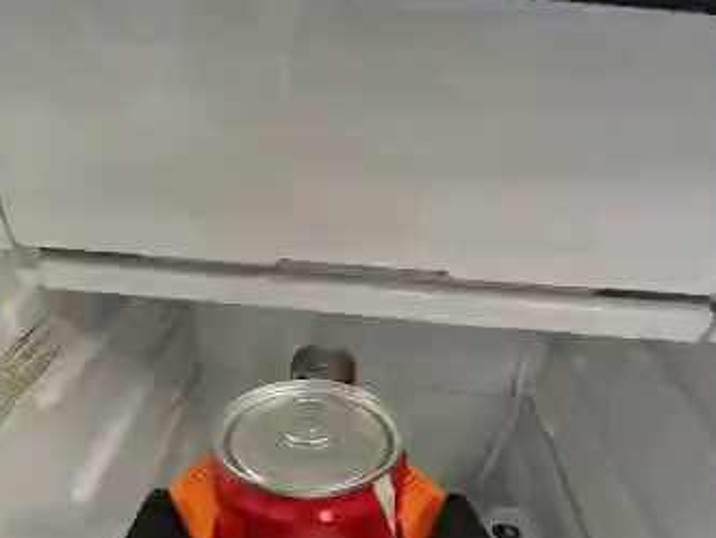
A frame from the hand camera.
Between the point at column 363, row 293 and the point at column 665, row 369, which is further from where the shot was taken? -> point at column 665, row 369
Between the point at column 181, row 231 and the point at column 61, row 369, which is further from where the shot was taken? -> point at column 61, row 369
Between the point at column 491, row 215 and the point at column 406, row 497, which is further from where the shot was taken? -> point at column 491, row 215
